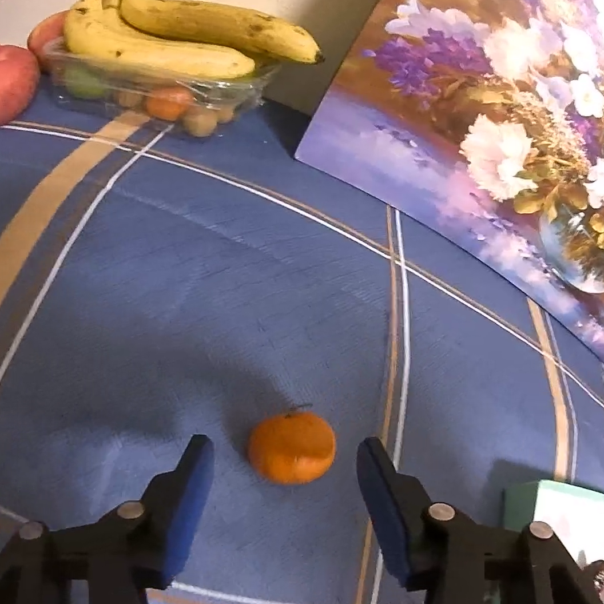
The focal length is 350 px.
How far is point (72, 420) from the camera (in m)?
0.126
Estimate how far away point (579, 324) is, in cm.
33.2
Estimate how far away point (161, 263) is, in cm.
17.0
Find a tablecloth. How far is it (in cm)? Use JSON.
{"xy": [162, 268], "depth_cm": 16.9}
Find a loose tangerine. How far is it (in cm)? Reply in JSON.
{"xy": [292, 447], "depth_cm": 13.0}
